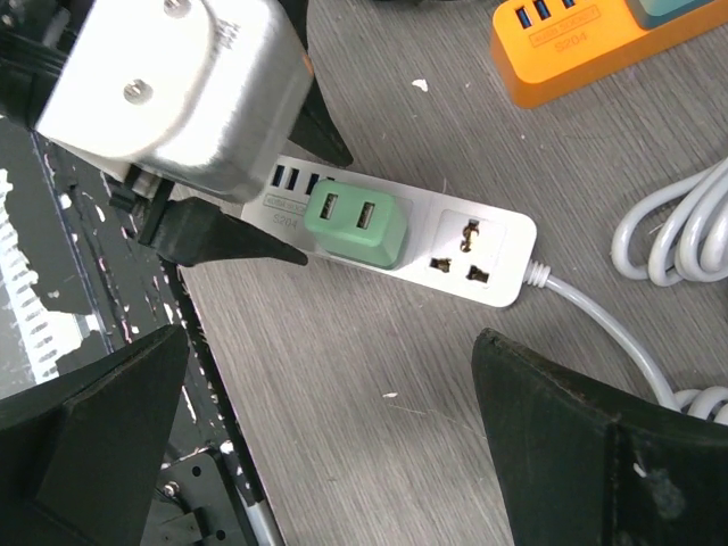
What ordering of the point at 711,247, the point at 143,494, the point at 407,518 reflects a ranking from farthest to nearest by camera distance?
1. the point at 407,518
2. the point at 711,247
3. the point at 143,494

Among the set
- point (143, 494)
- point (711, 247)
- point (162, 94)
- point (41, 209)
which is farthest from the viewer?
point (41, 209)

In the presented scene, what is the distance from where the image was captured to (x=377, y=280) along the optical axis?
0.958ft

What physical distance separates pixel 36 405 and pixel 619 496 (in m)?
0.096

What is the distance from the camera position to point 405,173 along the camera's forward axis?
0.966 ft

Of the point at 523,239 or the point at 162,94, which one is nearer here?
the point at 162,94

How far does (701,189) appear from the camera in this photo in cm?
23.6

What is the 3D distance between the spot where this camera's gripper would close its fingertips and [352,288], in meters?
0.147

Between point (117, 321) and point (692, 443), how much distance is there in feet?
1.110

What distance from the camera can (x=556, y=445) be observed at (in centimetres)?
9.5

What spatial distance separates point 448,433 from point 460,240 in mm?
108

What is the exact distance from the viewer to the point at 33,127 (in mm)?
166

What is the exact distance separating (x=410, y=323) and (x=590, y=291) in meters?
0.097

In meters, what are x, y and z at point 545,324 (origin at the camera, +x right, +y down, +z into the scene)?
(0.097, 0.028, 0.270)

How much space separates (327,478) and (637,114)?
0.871 ft

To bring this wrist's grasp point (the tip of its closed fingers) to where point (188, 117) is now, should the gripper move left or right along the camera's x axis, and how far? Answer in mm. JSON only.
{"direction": "left", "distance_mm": 23}

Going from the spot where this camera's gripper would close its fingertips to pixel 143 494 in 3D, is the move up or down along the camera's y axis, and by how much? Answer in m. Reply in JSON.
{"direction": "down", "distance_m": 0.034}

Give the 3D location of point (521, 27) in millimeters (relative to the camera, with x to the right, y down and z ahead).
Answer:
(80, -126, 257)

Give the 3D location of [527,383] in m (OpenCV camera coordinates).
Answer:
(0.035, 0.024, 0.108)

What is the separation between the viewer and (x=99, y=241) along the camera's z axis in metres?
0.336

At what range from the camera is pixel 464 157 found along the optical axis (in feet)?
0.944

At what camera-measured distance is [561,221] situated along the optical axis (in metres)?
0.273

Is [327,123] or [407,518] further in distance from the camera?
[407,518]

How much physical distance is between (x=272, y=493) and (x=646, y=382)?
217 mm

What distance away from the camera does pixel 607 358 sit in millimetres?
262

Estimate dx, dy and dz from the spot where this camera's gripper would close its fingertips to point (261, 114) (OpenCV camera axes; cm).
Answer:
(-1.0, -5.3, -4.5)

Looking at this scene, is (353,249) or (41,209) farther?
(41,209)
